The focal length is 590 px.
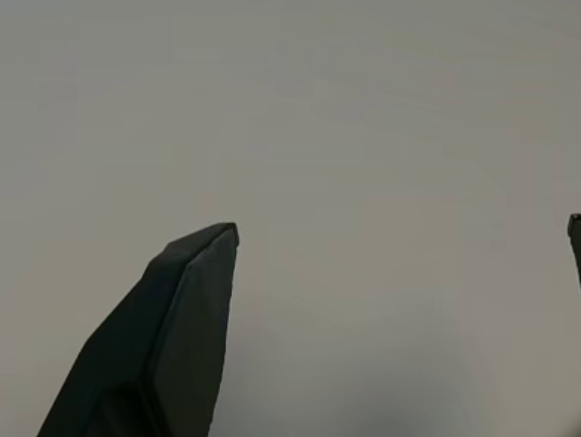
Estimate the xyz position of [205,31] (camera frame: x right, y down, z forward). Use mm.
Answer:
(-48, -108, 349)

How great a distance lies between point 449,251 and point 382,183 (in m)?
0.048

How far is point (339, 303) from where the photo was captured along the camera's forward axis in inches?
9.21

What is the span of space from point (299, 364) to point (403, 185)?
0.107m

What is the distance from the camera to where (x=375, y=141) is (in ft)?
0.978

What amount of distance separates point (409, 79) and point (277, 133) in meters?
0.093

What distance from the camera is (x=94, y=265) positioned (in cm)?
23.9

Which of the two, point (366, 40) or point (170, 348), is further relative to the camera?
point (366, 40)

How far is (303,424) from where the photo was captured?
0.202 meters

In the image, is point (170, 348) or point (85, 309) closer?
point (170, 348)

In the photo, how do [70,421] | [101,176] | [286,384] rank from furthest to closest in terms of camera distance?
[101,176] → [286,384] → [70,421]

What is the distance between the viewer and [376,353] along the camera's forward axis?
0.221 metres

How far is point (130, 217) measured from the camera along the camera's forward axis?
25.5 centimetres

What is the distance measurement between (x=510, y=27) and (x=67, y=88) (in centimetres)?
27.9

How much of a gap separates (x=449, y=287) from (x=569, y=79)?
0.195 m

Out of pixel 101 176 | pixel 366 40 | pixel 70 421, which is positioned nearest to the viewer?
pixel 70 421

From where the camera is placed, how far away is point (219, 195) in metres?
0.267

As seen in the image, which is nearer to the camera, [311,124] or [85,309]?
[85,309]

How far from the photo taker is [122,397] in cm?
8.0

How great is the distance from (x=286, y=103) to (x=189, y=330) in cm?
23.0

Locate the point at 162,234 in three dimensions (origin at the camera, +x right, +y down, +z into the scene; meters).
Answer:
(-0.052, 0.006, 0.251)

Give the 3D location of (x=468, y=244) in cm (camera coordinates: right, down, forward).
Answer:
(8.0, 1.2, 25.8)

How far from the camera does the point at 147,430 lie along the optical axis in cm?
8.3
